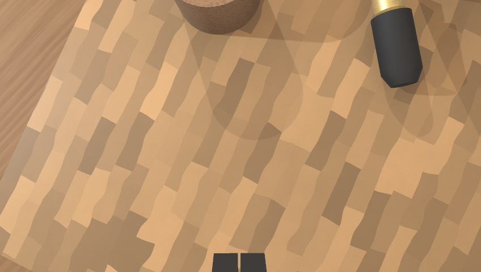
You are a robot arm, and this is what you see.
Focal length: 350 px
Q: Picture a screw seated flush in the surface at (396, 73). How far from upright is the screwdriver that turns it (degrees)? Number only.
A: 46
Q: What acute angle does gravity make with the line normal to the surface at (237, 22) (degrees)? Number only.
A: 90
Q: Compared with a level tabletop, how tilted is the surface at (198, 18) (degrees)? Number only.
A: 90
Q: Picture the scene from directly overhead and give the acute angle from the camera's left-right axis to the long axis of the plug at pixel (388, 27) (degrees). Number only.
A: 81
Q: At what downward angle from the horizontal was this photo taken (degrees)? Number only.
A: 86
